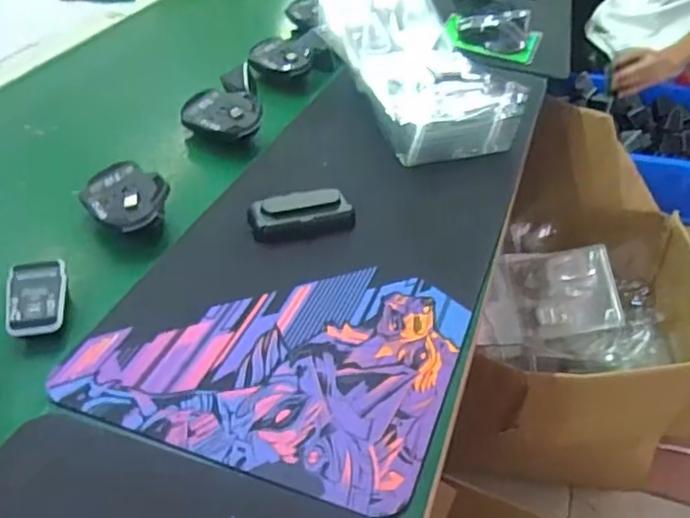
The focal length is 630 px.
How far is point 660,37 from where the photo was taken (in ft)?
4.57

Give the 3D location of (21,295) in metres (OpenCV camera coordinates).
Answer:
(-0.268, 0.032, 0.546)

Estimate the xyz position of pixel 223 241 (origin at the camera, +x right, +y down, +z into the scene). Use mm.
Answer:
(-117, -16, 628)

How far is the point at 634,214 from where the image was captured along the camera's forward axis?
1.15 m

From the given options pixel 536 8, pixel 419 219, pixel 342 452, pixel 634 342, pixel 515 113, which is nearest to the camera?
pixel 342 452

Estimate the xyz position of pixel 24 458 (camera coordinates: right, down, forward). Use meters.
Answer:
(-0.224, 0.140, 0.454)

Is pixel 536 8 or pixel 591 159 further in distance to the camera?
pixel 536 8

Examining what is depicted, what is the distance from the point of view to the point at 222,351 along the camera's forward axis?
1.767 feet

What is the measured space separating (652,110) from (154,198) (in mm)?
1173

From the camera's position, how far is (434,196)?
740 mm

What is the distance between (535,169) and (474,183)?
1.476 feet

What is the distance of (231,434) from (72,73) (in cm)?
72.6

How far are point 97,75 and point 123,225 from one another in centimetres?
53.2

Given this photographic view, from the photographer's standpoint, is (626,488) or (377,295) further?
(626,488)

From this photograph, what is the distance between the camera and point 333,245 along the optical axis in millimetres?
654

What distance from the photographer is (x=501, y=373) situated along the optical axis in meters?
0.90

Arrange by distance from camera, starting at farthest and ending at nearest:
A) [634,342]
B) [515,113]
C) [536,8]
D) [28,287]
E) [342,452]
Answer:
[536,8] > [634,342] > [515,113] > [28,287] > [342,452]

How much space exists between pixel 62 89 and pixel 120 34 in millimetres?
161

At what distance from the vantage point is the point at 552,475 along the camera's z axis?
3.917ft

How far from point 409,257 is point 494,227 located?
0.11 metres

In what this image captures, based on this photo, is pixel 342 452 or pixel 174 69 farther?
pixel 174 69

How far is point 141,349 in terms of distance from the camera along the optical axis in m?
0.54

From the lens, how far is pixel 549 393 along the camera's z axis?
0.89 metres
